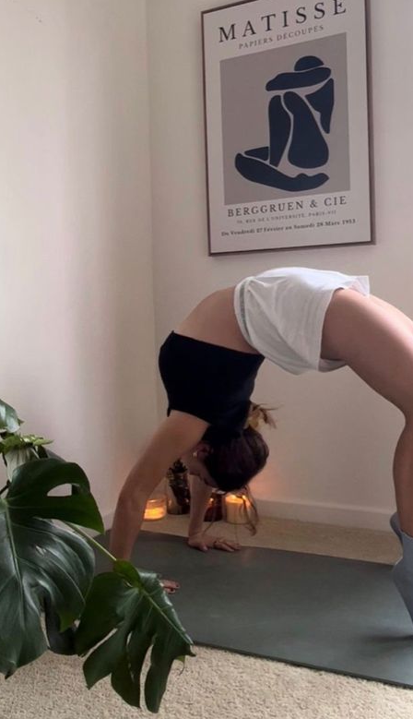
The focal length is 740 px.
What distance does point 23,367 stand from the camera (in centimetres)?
161

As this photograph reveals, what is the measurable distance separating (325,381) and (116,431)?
0.44m

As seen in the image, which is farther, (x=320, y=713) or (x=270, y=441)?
(x=270, y=441)

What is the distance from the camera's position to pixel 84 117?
59.7 inches

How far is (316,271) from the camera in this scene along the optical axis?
954 millimetres

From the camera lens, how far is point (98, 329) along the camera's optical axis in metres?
1.53

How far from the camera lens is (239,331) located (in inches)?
41.1

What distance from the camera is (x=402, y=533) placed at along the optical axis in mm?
656

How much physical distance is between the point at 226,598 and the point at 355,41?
0.98m

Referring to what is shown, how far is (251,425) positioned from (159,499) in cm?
41

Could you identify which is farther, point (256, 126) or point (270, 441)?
point (270, 441)

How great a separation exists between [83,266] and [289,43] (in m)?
0.70

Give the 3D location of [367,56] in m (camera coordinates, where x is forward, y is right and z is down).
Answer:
(1.00, 0.22, -0.41)

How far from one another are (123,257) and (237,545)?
68 cm

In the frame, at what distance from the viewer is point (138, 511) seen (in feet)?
4.00

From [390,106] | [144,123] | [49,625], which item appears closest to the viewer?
[390,106]

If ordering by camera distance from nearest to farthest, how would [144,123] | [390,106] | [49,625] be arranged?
[390,106] → [49,625] → [144,123]

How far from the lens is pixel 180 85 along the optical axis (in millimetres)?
1247

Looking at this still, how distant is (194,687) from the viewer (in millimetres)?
1102

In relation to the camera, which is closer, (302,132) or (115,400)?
(302,132)

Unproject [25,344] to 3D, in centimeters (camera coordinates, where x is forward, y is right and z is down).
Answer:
(161, -39, -3)

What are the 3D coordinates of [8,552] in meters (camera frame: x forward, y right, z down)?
(0.96, -0.26, 0.25)

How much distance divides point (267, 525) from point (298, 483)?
176 millimetres
